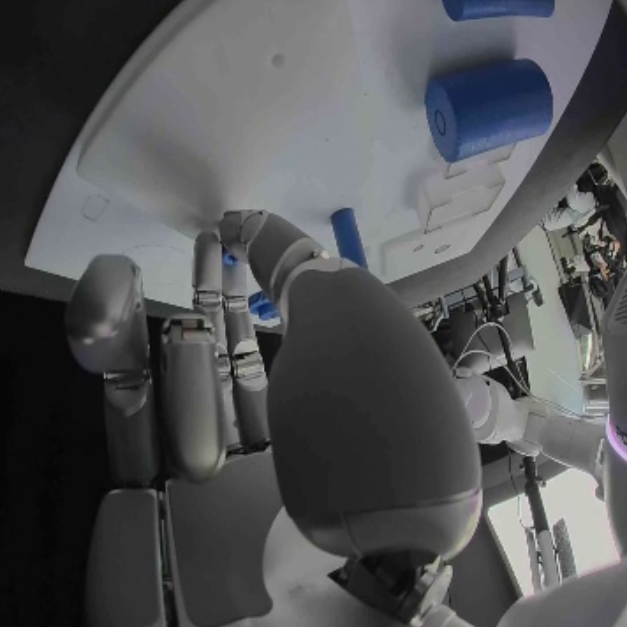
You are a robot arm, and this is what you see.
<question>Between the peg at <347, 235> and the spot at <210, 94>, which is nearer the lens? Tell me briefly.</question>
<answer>It looks like the spot at <210, 94> is nearer.</answer>
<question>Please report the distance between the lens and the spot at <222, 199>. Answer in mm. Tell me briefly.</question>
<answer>104 millimeters or so.</answer>
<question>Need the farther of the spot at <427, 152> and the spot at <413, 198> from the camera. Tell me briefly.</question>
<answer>The spot at <413, 198> is further away.</answer>
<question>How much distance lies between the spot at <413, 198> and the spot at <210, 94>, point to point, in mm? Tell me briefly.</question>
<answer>~163 millimeters</answer>
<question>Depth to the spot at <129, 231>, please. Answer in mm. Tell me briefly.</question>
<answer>It's 113 millimeters away.</answer>
